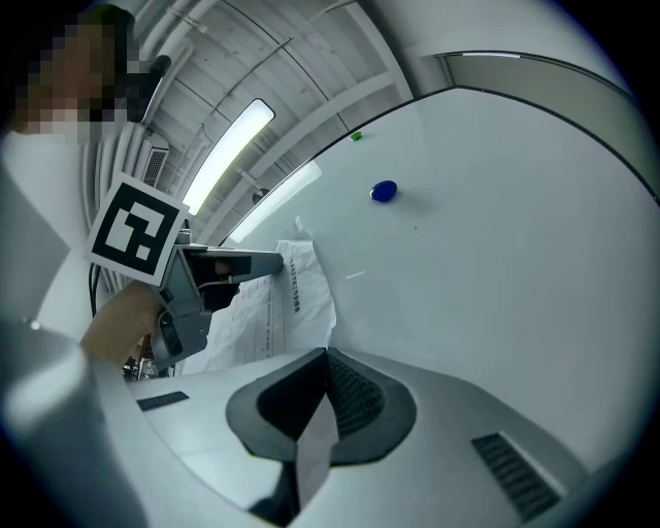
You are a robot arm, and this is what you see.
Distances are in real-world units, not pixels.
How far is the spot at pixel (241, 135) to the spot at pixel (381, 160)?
1.355 m
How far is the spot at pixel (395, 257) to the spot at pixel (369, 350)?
0.074 m
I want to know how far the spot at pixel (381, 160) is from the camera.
0.192 m
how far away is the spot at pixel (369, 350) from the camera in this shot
0.100 m
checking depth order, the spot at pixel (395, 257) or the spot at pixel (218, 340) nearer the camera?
The spot at pixel (395, 257)
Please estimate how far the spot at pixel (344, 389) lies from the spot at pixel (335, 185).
0.247 m
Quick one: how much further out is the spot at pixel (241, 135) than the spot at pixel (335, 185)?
0.683 m
